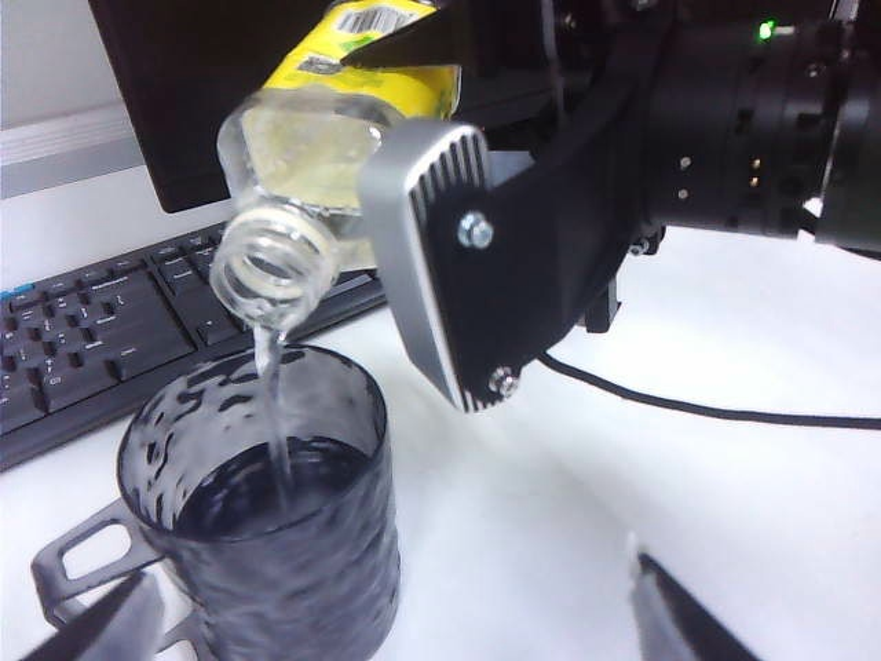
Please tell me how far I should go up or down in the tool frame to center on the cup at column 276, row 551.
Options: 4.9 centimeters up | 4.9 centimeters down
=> 4.9 centimeters down
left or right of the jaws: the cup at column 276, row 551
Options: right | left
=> left
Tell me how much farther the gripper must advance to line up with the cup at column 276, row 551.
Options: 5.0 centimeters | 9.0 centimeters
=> 5.0 centimeters
